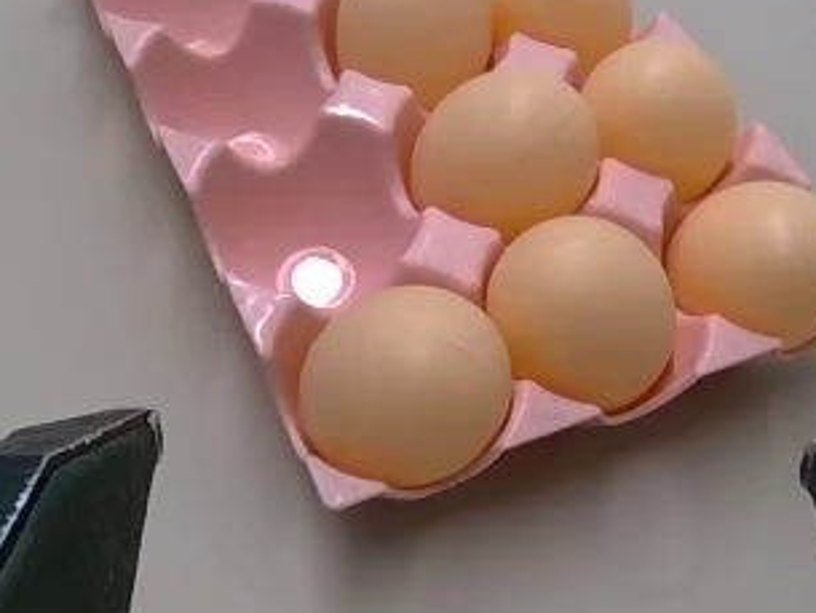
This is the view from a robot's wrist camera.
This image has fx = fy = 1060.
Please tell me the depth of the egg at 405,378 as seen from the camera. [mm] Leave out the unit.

192

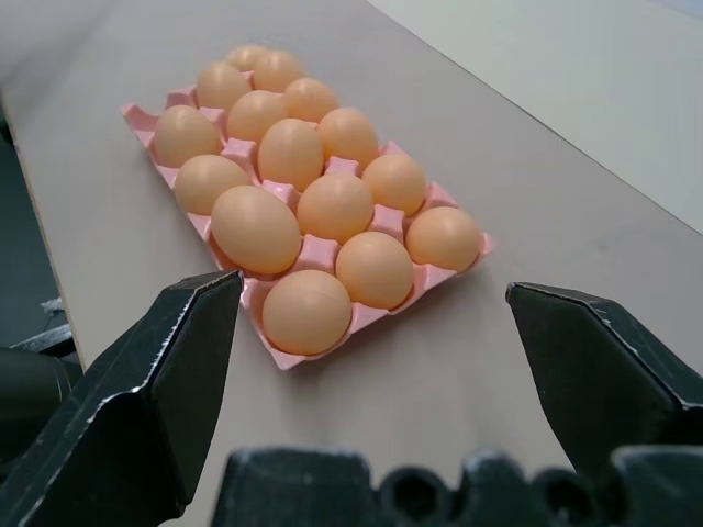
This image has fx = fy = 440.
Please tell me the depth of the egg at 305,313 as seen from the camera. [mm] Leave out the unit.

190

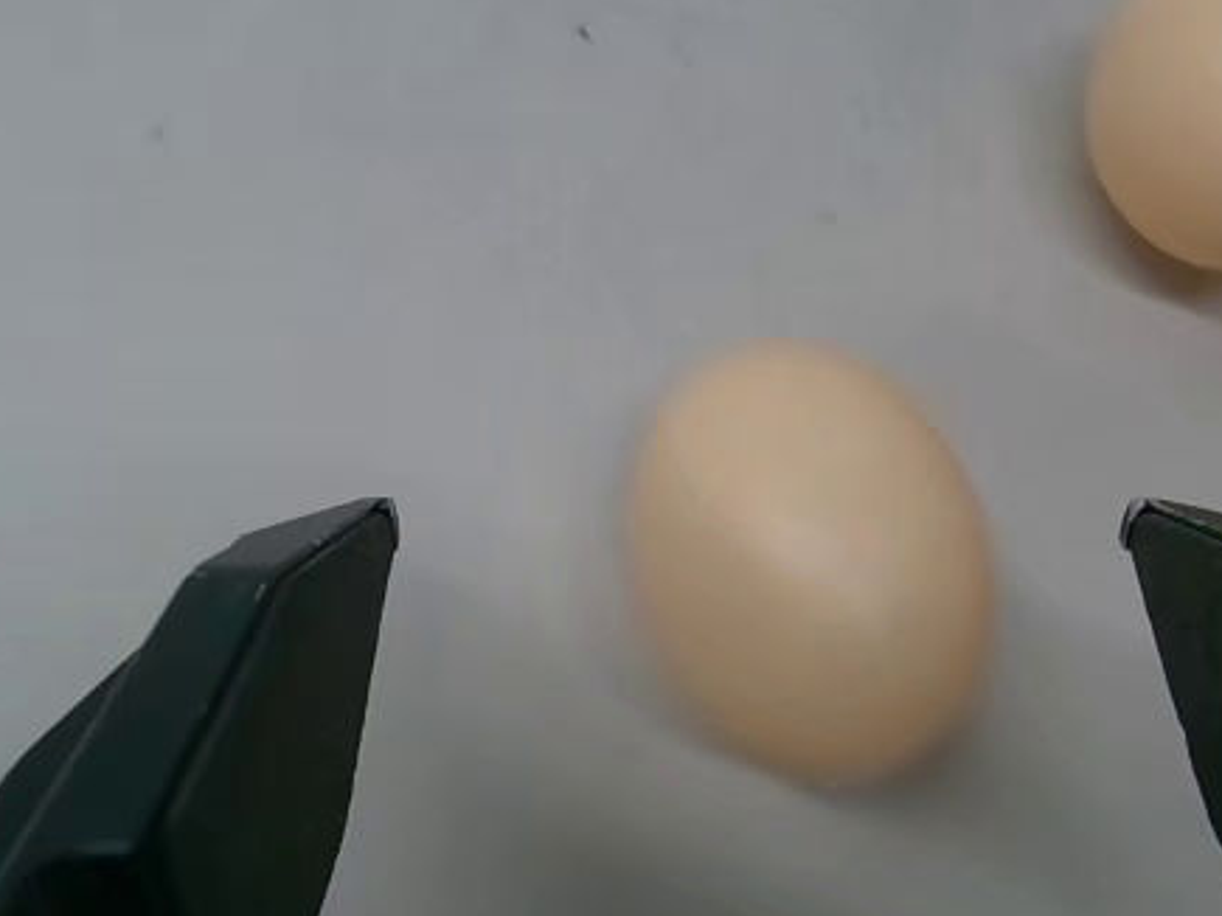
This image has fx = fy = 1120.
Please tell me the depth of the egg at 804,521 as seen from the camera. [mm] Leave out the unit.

109

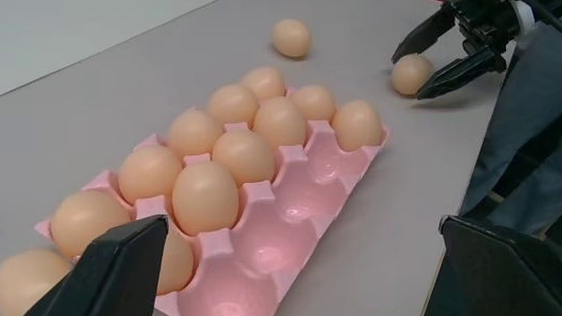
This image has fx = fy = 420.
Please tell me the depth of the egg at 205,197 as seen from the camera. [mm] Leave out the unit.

230

